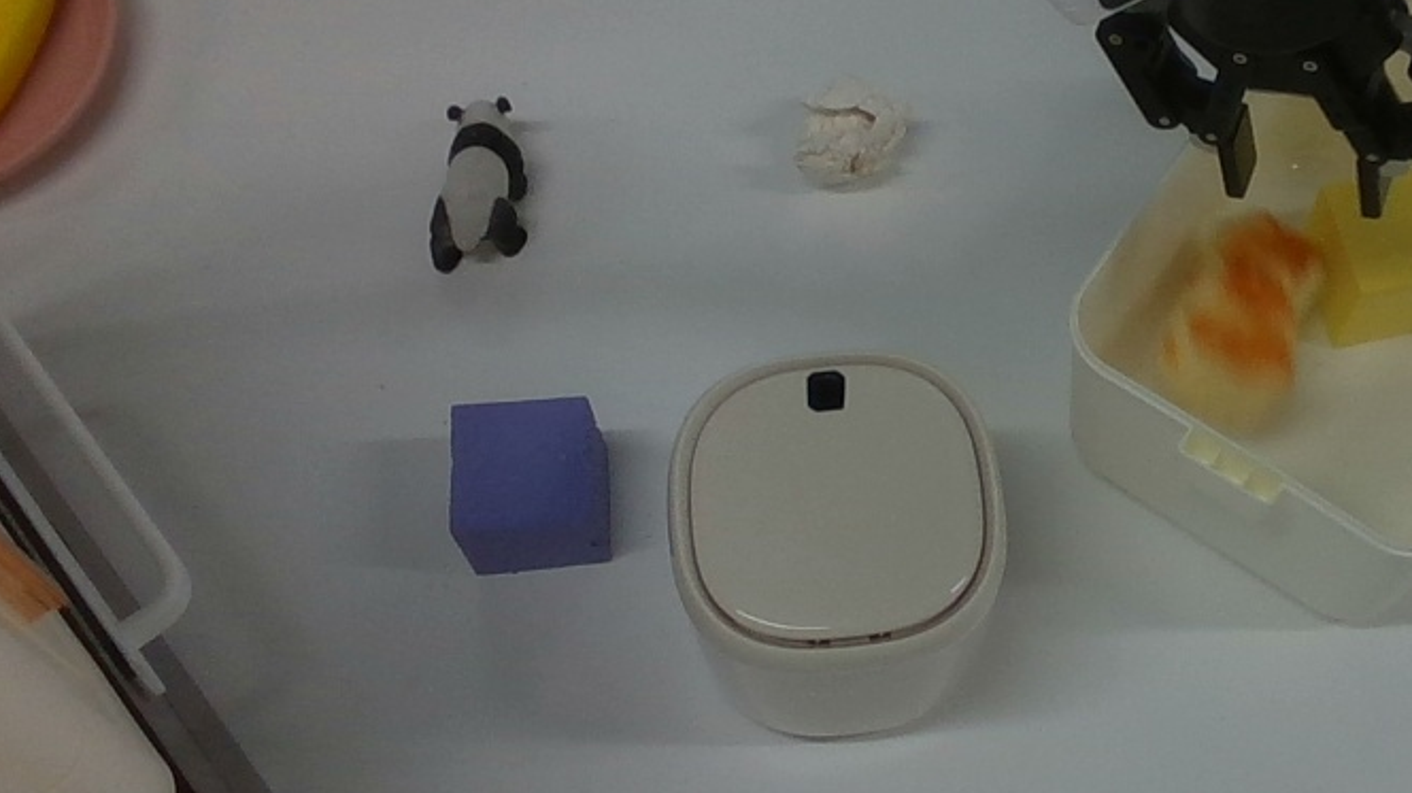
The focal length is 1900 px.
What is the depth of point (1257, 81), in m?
0.693
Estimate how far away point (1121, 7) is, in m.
0.696
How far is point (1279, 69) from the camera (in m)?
0.682
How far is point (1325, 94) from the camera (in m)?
0.677
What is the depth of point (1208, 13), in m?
0.631
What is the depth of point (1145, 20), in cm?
69.5
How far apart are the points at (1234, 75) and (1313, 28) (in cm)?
5.9
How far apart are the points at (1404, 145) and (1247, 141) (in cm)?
7.2
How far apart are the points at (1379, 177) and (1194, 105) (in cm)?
7.6
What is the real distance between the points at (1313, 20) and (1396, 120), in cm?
9.5
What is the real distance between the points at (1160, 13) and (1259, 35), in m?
0.068
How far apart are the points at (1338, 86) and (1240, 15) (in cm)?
6.3
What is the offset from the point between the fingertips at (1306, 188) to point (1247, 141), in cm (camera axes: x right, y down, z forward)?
-2.5, -1.8, -0.5
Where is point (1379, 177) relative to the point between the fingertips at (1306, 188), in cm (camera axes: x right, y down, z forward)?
2.1, -0.1, -3.3
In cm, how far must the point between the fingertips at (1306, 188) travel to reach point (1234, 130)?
4.4
